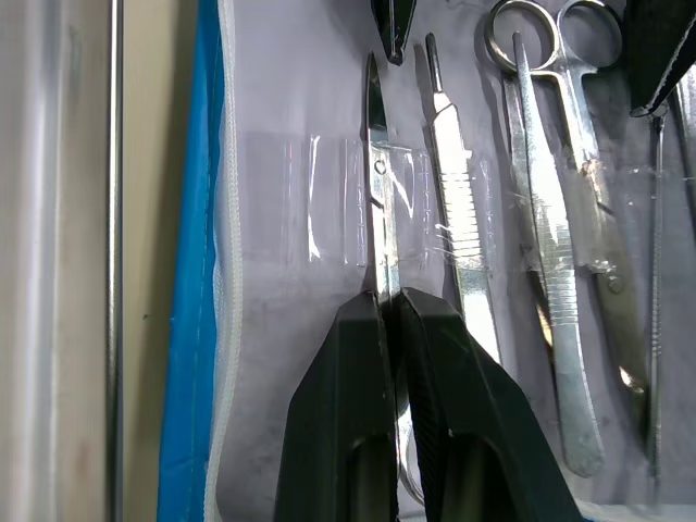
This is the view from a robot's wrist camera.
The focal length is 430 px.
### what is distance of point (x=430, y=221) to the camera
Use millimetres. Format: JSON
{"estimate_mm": 110}

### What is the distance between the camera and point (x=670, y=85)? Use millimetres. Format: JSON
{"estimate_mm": 113}

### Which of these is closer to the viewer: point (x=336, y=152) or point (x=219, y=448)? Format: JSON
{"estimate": "point (x=219, y=448)"}

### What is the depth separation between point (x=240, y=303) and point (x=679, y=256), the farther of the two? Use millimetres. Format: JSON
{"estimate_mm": 22}

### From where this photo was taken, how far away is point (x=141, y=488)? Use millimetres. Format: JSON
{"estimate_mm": 92}

